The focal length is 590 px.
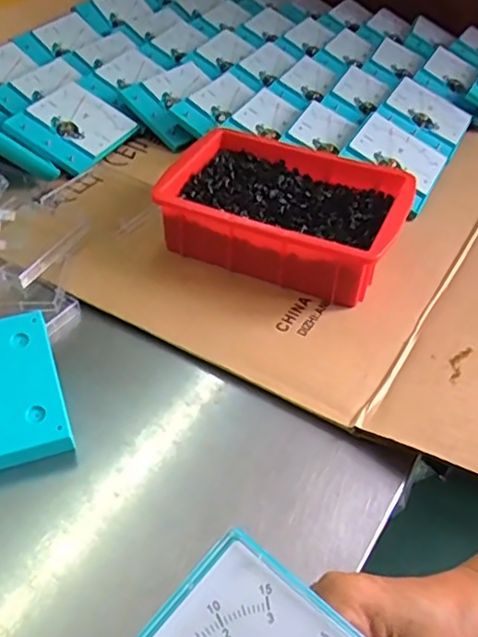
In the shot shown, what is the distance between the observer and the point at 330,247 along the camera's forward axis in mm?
453

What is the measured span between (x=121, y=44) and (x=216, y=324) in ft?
1.567

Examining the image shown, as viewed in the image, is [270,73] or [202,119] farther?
[270,73]

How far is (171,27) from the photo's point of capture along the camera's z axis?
79.8 centimetres

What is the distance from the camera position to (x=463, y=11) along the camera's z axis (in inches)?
37.00

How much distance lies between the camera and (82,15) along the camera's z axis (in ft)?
2.590

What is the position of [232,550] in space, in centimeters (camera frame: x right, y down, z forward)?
(-0.3, 9.4, 23.3)

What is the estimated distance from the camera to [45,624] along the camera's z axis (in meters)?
0.315

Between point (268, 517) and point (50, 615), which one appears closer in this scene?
point (50, 615)

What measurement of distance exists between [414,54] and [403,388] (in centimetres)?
53.7

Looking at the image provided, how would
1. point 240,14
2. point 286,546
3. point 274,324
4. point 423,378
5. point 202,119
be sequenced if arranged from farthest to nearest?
point 240,14, point 202,119, point 274,324, point 423,378, point 286,546

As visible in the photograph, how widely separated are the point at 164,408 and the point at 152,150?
0.351 meters

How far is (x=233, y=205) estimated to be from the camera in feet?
1.729

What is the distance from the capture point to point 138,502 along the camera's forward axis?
0.366 metres

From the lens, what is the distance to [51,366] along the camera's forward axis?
40.7cm

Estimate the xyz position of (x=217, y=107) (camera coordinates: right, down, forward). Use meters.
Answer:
(-0.024, -0.233, 0.669)

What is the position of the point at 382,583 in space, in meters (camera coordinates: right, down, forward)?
(0.063, 0.117, 0.256)

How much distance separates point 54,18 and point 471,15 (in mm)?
610

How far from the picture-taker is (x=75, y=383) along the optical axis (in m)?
0.440

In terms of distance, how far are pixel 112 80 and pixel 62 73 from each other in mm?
62

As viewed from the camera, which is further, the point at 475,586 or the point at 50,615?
the point at 50,615

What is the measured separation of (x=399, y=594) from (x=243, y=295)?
29.7 centimetres

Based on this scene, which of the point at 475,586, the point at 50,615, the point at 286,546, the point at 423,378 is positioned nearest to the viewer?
the point at 475,586
